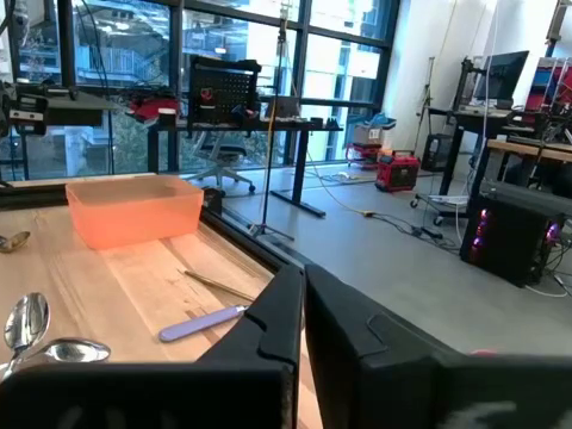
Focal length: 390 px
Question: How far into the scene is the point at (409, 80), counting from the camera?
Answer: About 515.4 cm

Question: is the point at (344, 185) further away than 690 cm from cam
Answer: Nope

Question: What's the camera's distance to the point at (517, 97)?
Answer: About 400.6 cm

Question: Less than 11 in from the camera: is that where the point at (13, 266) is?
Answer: Nope

